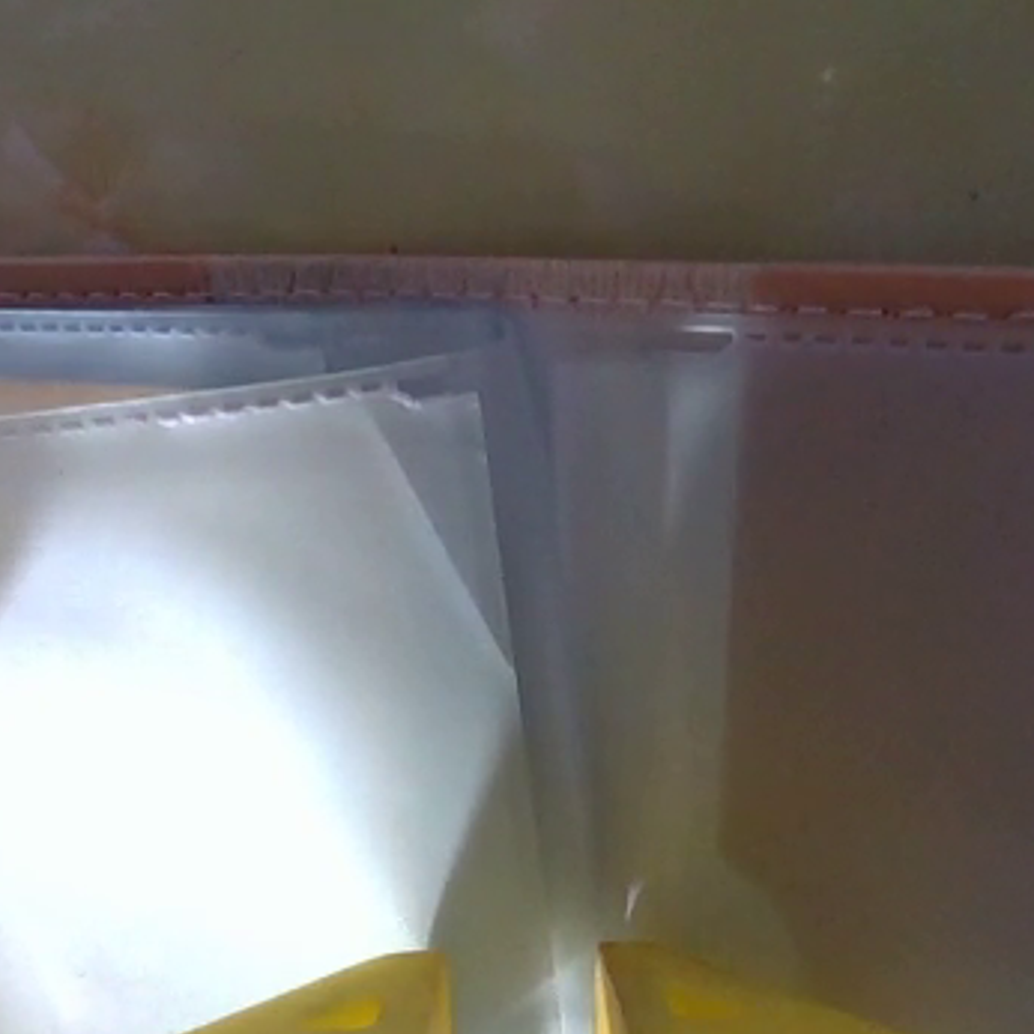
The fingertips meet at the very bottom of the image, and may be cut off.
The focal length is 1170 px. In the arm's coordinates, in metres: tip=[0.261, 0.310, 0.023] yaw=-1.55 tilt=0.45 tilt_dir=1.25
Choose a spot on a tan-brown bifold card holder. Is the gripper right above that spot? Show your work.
Tan-brown bifold card holder: at (933, 649)
Spot straight below the gripper: (546, 970)
Error right in the image ≈ 0.028 m
Error up in the image ≈ 0.030 m
Image right, in the arm's axes = (cos(yaw), sin(yaw)) = (cos(-1.55), sin(-1.55)) = (0.021, -1.000)
Image up, in the arm's axes = (-sin(yaw), cos(yaw)) = (1.000, 0.021)
Move = error right × image right + error up × image up = 0.028 × (0.021, -1.000) + 0.030 × (1.000, 0.021) = (0.031, -0.027) m
Goal = tip + move = (0.261, 0.310) + (0.031, -0.027) = (0.292, 0.283) m
Distance to move = √(0.031² + (-0.027)²) = 0.041 m
Lined up (within 0.02 m)? 0.041 ≥ 0.02, so no
